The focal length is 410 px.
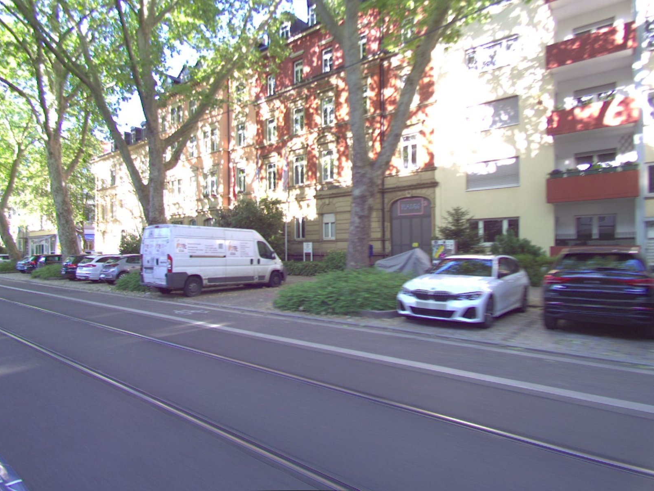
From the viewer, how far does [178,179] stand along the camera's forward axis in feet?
117

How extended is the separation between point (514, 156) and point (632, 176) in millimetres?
4560

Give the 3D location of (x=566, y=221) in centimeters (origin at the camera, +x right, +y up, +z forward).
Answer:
(1075, 105, 1904)

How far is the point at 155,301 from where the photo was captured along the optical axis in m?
13.5

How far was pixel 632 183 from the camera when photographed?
52.4 ft

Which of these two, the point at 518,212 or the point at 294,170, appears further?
the point at 294,170

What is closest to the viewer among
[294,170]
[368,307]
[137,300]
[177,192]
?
[368,307]

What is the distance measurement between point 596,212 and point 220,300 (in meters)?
16.3

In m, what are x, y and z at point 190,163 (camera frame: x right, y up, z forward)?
(-11.80, 6.85, 34.50)

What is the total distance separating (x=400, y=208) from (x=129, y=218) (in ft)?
105

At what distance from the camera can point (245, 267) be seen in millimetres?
15721

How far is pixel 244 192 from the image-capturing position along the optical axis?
3104 cm

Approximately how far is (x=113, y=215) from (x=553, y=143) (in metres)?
43.9

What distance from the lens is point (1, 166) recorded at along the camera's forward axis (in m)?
39.1

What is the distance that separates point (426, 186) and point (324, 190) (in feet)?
21.9

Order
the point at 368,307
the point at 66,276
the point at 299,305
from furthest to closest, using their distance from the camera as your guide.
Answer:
1. the point at 66,276
2. the point at 299,305
3. the point at 368,307

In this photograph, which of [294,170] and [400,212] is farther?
[294,170]

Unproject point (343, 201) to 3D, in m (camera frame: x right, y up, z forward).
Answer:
(0.96, 2.59, 24.77)

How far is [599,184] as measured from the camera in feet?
54.5

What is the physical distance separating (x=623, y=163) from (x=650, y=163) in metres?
1.38

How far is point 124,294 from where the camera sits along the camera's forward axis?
52.1ft

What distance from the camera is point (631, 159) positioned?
17.6 meters

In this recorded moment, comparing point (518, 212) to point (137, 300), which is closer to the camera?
point (137, 300)
